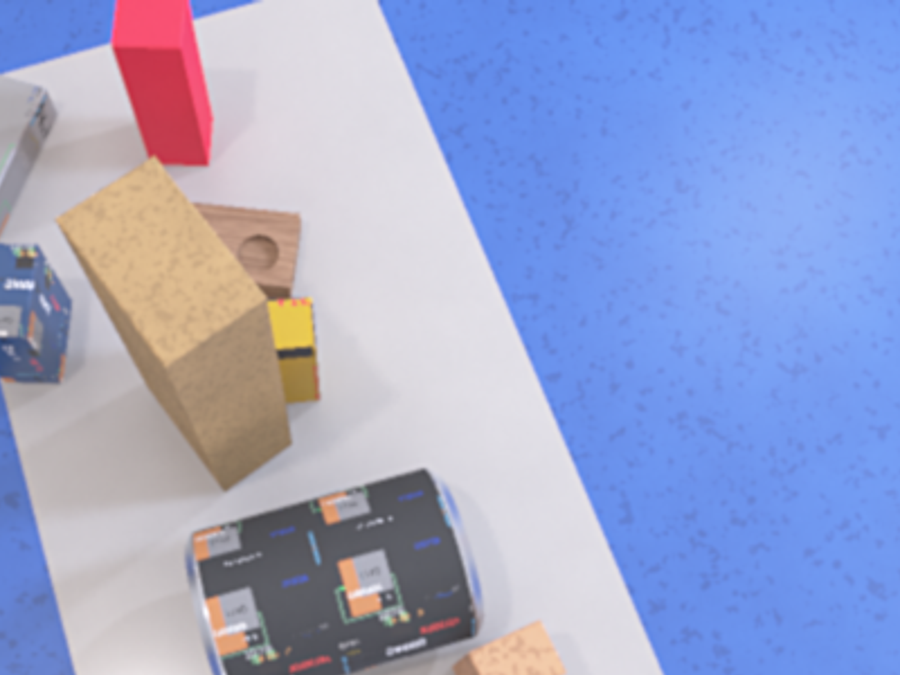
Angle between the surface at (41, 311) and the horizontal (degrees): 90 degrees
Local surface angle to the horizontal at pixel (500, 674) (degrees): 0 degrees
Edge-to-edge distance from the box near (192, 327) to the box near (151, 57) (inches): 3.8 inches
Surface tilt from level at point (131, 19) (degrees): 0 degrees
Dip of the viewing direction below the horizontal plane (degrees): 68 degrees
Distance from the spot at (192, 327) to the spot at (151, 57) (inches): 7.2 inches
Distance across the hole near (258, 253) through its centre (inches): 0.8 inches
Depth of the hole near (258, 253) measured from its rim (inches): 0.2 inches
